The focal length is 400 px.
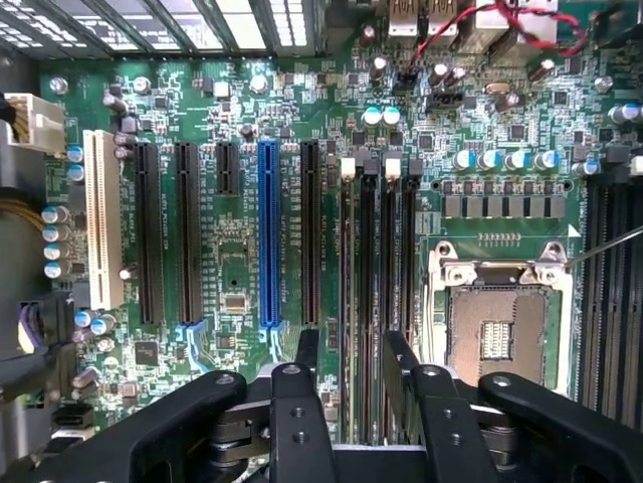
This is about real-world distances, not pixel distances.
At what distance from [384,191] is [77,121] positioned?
0.158m

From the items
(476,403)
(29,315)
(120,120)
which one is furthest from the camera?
(120,120)

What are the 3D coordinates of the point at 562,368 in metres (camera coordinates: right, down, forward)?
(0.126, 0.064, 0.205)

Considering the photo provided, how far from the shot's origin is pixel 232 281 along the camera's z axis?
0.203 m

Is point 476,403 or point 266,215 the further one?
point 266,215

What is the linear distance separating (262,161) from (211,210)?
3.7 cm

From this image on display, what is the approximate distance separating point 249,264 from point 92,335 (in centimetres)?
8.8

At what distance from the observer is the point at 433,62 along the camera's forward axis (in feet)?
0.634

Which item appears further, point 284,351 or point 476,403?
point 284,351

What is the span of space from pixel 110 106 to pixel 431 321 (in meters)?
0.190

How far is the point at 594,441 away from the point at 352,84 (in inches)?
6.76

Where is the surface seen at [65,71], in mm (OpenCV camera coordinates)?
(-128, -87, 196)

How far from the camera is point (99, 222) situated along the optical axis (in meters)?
0.188

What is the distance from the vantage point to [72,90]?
0.196 meters

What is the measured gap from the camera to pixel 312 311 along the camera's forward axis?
0.197m

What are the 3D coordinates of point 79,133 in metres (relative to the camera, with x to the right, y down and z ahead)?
(-0.122, -0.057, 0.198)

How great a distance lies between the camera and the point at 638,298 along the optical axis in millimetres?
200

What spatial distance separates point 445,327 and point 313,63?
148 millimetres

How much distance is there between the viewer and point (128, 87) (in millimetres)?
196

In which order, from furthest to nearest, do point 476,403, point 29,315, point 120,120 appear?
1. point 120,120
2. point 29,315
3. point 476,403

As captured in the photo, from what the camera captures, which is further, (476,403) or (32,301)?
(32,301)

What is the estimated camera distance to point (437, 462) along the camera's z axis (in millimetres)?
70

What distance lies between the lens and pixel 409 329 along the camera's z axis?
0.202 meters
